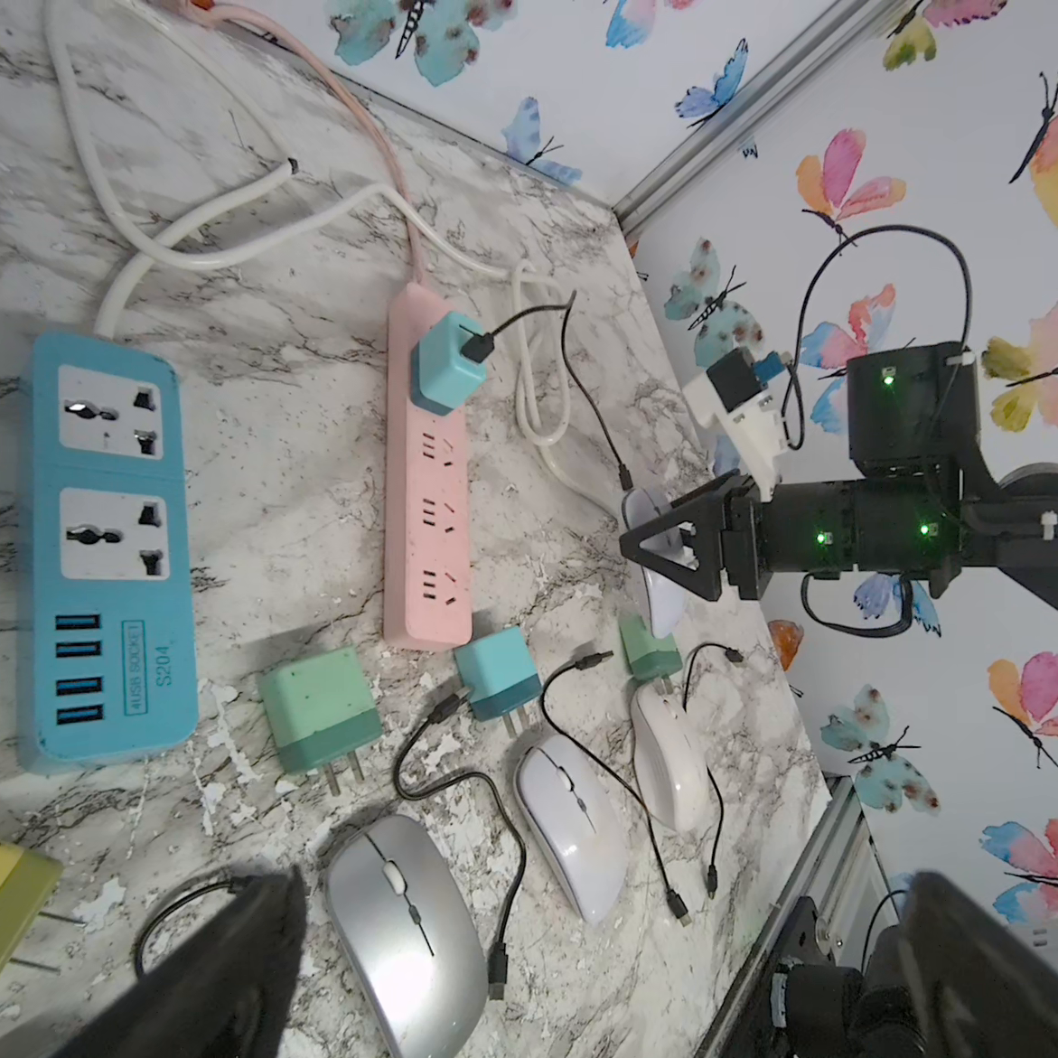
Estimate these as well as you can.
Q: Please work out how wide the teal charger near x=450, y=376 is. [centimetres] Just the number.
A: 5.9
Q: From where this photo was taken, how far away is the teal charger near x=450, y=376? [centimetres] Just the number.
A: 35.2
